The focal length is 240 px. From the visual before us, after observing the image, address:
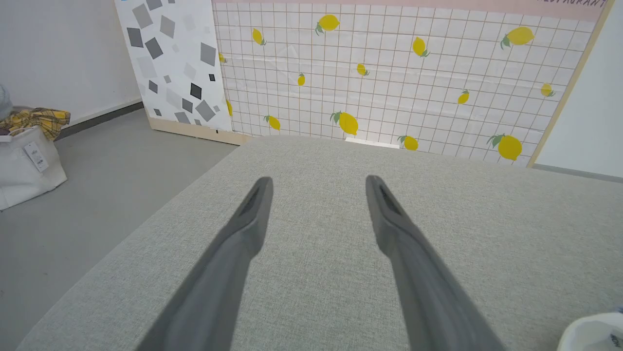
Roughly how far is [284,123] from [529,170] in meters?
0.872

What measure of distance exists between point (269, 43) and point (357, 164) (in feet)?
2.441

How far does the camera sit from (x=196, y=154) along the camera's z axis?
115.7 cm

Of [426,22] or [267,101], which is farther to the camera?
[267,101]

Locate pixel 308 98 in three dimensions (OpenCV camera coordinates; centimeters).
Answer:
(-0.4, -28.3, 98.3)

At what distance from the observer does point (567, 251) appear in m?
0.235

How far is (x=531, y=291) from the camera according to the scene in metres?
0.201

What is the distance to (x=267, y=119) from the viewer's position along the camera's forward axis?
109.3 cm

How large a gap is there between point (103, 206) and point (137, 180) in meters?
0.167

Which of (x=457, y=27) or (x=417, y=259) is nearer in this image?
(x=417, y=259)

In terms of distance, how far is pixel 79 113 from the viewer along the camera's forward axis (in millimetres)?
1334

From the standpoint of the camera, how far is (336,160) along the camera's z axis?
0.405 m

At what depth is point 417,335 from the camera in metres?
0.057

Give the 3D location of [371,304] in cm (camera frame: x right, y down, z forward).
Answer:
(5.2, 11.6, 19.8)

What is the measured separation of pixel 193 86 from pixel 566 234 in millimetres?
1303

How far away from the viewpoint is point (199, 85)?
1.115 meters

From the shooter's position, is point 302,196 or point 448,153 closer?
point 302,196

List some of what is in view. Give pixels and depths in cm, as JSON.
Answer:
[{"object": "lemon-print panel", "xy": [389, 73], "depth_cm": 84.2}]
